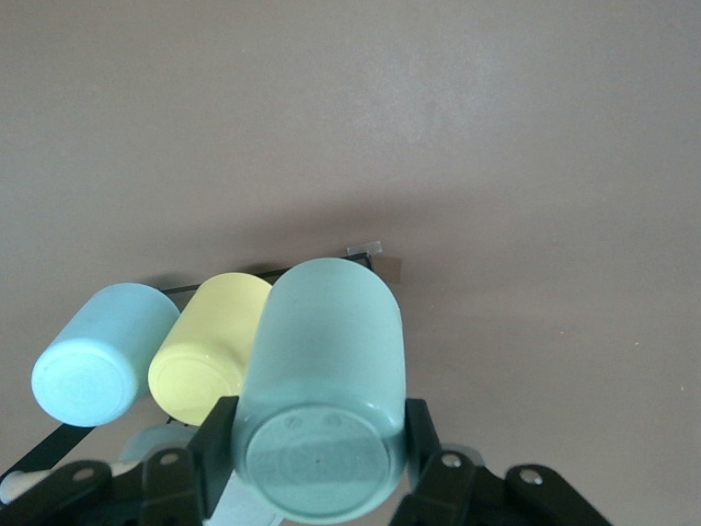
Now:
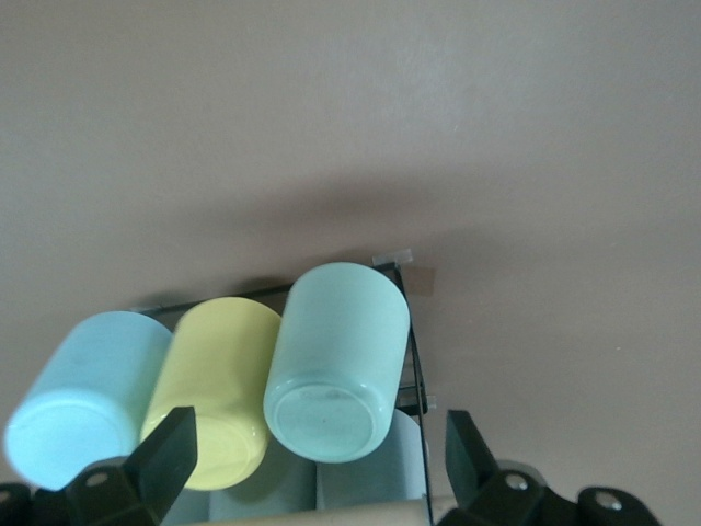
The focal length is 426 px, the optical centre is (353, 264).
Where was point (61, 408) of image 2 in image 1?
[77, 354]
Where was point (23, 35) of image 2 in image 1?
[52, 51]
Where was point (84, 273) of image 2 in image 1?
[93, 258]
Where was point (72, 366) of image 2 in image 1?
[86, 323]
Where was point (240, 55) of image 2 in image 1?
[236, 71]
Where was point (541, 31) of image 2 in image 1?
[490, 57]
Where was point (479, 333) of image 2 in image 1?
[440, 318]
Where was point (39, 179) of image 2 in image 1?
[58, 174]
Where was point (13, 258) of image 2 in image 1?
[30, 243]
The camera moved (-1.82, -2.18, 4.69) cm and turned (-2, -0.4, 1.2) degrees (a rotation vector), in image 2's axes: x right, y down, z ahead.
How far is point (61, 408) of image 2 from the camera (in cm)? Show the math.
Match in image 1: (77, 354)
Lens distortion: small
Without the rotation = (77, 354) rotated by (2, 0.4, -1.2) degrees = (85, 344)
Parallax in y = 344 - 408 = -64 px
Pixels from centre = 344 - 264 = 80 px
Depth = (focal length * move down - pixels from centre * move ahead) / parallax = (426 * (-2.18) - 80 * 4.69) / (-64) = (-928.68 - 375.2) / (-64) = -1303.88 / (-64) = 20.4 cm
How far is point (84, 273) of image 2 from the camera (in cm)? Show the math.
Match in image 1: (93, 258)
Lens distortion: small
Without the rotation = (93, 258) rotated by (2, 0.4, -1.2) degrees = (97, 249)
Parallax in y = 249 - 273 = -24 px
Pixels from centre = 249 - 264 = -15 px
Depth = (focal length * move down - pixels from centre * move ahead) / parallax = (426 * (-2.18) - (-15) * 4.69) / (-24) = (-928.68 - (-70.35)) / (-24) = -858.33 / (-24) = 35.8 cm
